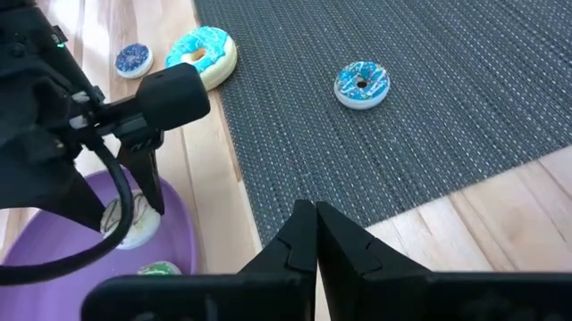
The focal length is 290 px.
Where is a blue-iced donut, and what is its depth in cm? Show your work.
Location: (362, 80)
Opposite edges: (334, 85), (389, 85)
Span in the image = 389 - 334 = 55 px
Physical span ≈ 4.7 cm
Distance from the camera = focal length · physical span / span in the image = 290 · 4.7 / 55 = 24.8 cm
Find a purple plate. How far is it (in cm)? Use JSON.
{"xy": [54, 237], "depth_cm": 26.8}
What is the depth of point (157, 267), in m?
0.226
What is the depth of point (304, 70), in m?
0.301
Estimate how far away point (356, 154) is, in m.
0.246
